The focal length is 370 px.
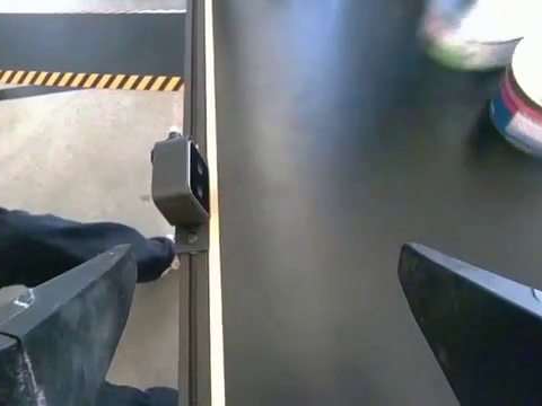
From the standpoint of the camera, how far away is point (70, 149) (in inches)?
53.16

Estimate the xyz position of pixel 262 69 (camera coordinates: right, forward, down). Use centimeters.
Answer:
(-0.8, 34.1, -12.4)

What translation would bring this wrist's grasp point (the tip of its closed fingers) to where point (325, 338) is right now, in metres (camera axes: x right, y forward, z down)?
(0.032, 0.121, 0.065)

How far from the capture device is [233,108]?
321 millimetres

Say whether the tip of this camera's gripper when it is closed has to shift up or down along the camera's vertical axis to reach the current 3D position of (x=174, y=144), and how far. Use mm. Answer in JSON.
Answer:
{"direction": "up", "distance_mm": 57}

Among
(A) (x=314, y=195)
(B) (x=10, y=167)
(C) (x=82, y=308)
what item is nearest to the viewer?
(C) (x=82, y=308)

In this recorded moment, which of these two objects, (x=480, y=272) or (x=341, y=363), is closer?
(x=480, y=272)

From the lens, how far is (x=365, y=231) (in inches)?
10.24

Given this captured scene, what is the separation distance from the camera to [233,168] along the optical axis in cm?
29.2

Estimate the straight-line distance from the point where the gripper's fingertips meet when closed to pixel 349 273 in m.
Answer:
0.149

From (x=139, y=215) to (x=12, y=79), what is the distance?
1.013 m

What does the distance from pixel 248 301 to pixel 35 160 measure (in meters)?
1.426

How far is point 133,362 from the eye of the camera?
3.263ft

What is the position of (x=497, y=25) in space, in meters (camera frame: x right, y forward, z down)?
(0.201, 0.341, -0.158)

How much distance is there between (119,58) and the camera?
5.141 feet

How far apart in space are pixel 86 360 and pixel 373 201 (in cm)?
22.8

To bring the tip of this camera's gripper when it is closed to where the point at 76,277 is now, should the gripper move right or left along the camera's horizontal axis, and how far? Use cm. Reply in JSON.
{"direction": "left", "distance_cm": 4.5}

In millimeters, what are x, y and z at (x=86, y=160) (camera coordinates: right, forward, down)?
(-688, 1318, -158)

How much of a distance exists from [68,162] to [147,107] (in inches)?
14.43

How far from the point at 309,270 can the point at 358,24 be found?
0.248m

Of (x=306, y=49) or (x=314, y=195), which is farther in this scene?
(x=306, y=49)

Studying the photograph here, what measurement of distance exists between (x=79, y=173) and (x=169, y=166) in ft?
4.076

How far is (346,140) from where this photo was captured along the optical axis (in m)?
0.297

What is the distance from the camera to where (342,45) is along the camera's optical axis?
13.65 inches

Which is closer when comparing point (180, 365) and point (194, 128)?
point (180, 365)

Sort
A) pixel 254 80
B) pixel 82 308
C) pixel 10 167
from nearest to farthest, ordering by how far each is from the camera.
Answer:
1. pixel 82 308
2. pixel 254 80
3. pixel 10 167

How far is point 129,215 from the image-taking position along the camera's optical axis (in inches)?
47.22
